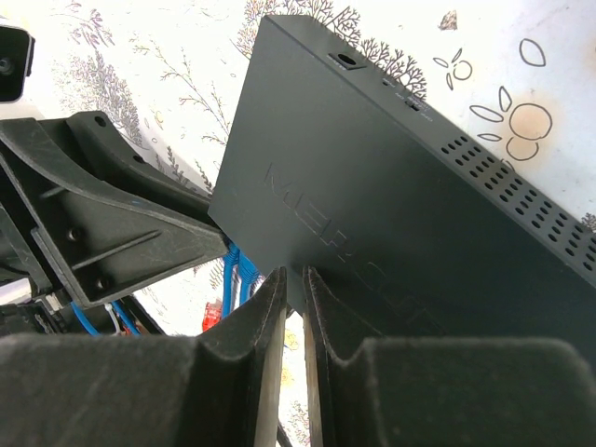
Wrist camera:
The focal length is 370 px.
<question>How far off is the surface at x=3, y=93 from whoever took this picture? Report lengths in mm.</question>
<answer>It's 199 mm away.</answer>
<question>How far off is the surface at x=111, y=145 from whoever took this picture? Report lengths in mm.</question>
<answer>It's 215 mm away.</answer>
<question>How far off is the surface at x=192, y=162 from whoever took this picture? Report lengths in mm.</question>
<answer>It's 223 mm away.</answer>
